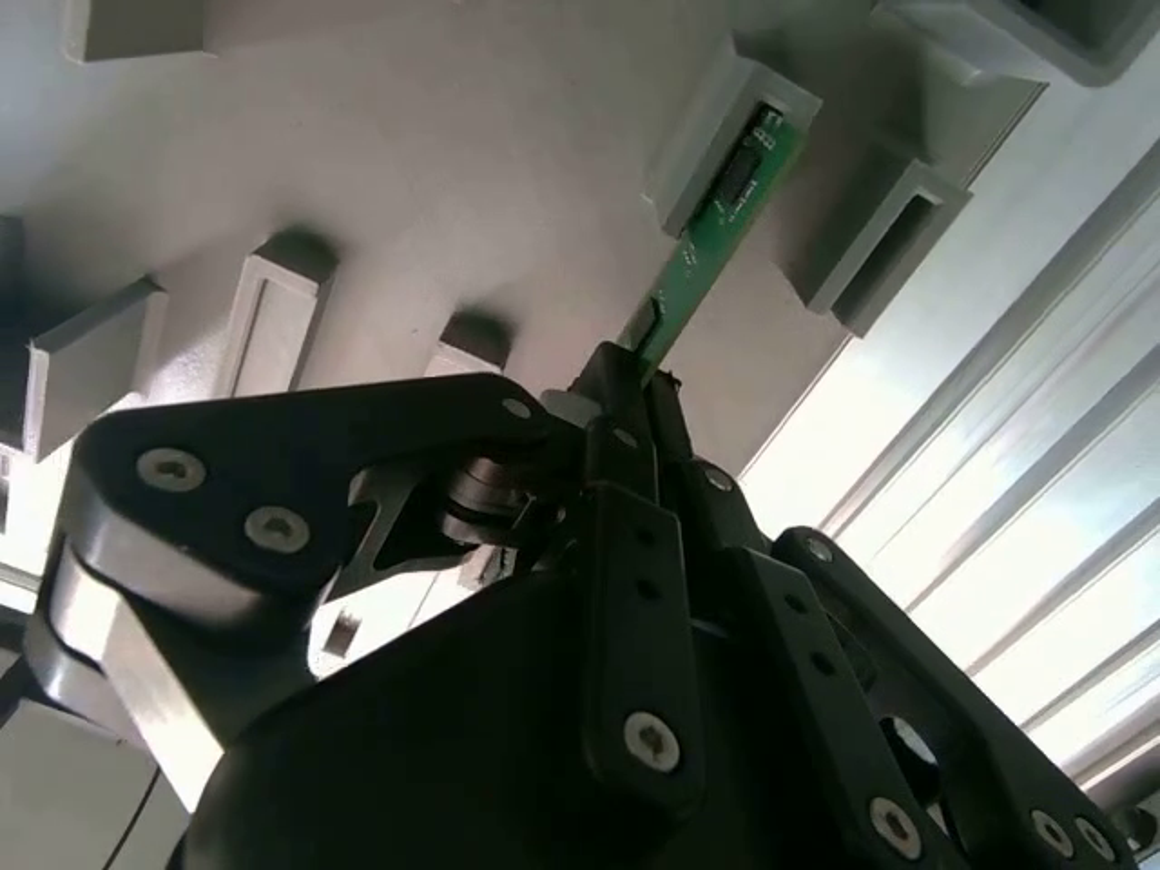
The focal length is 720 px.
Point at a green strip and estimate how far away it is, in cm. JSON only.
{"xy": [711, 240], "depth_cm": 15.3}
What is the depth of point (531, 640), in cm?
7.9
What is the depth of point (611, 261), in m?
0.172
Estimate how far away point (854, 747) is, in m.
0.074
